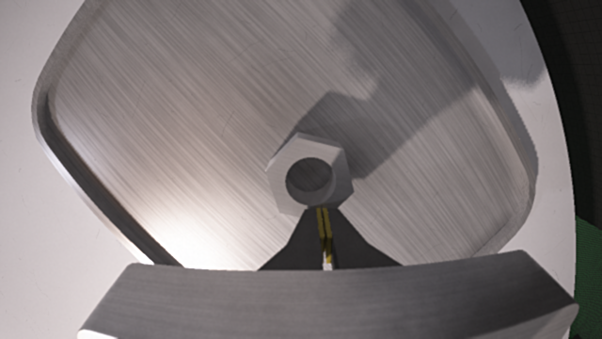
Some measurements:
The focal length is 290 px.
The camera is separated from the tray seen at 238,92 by 149 mm.
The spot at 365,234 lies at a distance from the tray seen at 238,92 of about 109 mm.
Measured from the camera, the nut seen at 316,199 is 151 mm away.
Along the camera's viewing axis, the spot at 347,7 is 137 mm out.
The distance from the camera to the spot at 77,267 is 183 mm.
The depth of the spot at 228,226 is 169 mm.
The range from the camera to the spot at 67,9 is 133 mm.
